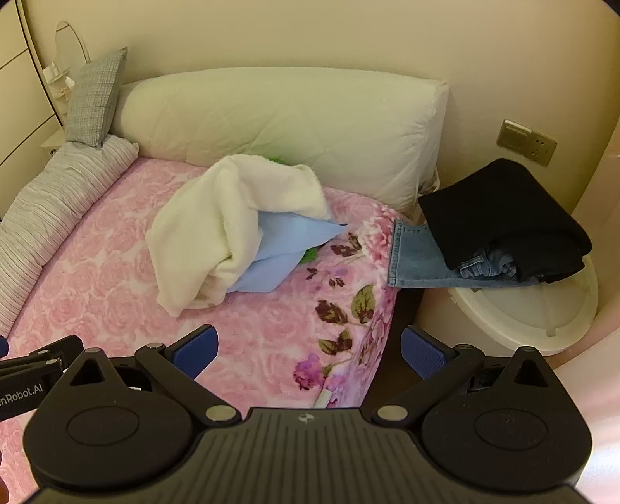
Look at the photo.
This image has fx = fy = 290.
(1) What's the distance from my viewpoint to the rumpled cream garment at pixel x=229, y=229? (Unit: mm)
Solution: Its depth is about 370 mm.
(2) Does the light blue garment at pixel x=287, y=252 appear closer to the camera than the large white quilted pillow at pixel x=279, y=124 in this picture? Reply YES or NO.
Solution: YES
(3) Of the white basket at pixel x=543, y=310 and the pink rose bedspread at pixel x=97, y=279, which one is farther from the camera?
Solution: The pink rose bedspread sits farther back.
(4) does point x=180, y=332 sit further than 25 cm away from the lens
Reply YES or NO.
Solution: YES
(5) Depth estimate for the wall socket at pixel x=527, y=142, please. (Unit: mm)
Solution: Maybe 511 mm.
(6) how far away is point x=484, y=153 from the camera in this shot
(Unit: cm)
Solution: Approximately 60.1 cm.
